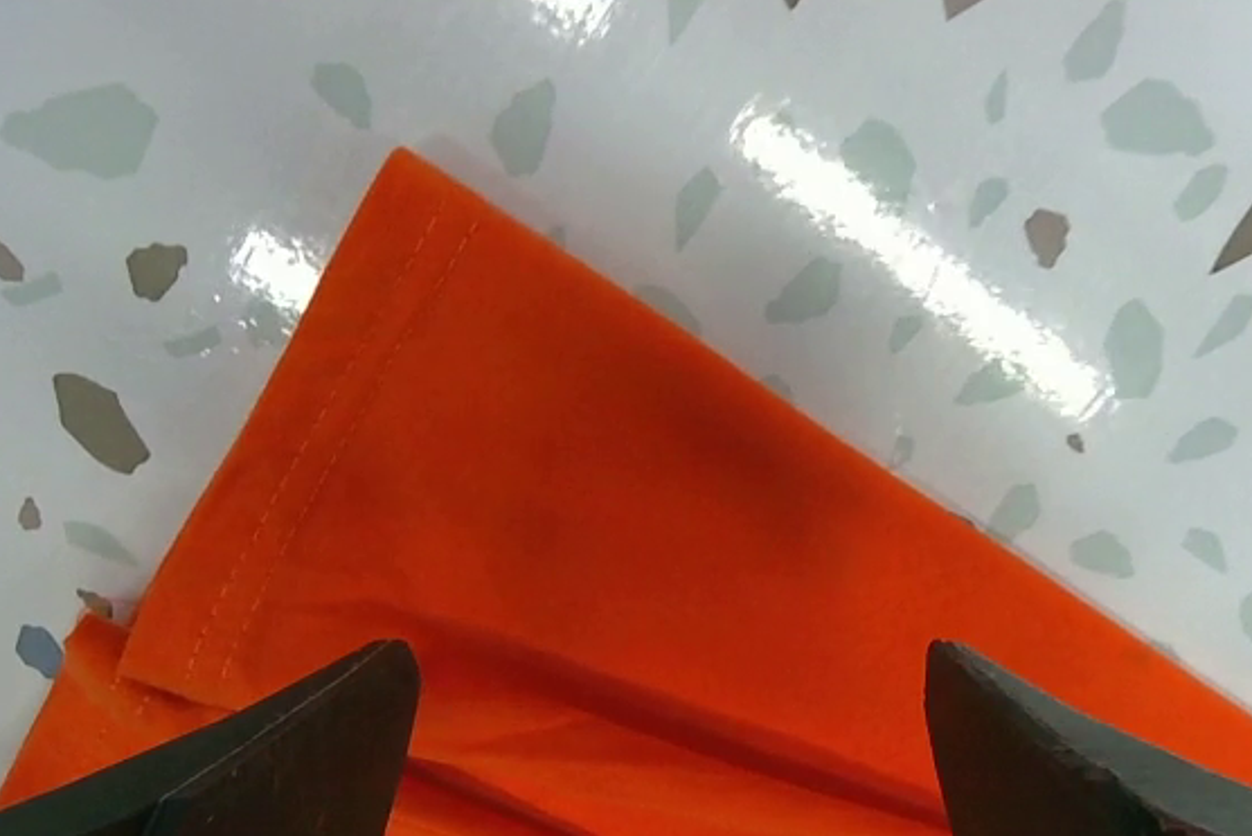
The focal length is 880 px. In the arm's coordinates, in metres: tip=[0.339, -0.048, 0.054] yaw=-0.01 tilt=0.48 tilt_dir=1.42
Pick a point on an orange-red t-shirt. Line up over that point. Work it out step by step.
Orange-red t-shirt: at (633, 530)
Where the gripper would land: (660, 560)
Offset right in the image ≈ -0.006 m
Offset up in the image ≈ 0.007 m
Image right, in the arm's axes = (cos(yaw), sin(yaw)) = (cos(-0.01), sin(-0.01)) = (1.000, -0.010)
Image up, in the arm's axes = (-sin(yaw), cos(yaw)) = (0.010, 1.000)
Move = offset right × image right + offset up × image up = -0.006 × (1.000, -0.010) + 0.007 × (0.010, 1.000) = (-0.006, 0.007) m
New position = tip + move = (0.339, -0.048) + (-0.006, 0.007) = (0.333, -0.041) m
Length of the move = √((-0.006)² + 0.007²) = 0.009 m
Lined up before moving (within 0.02 m)? 0.009 < 0.02, so yes
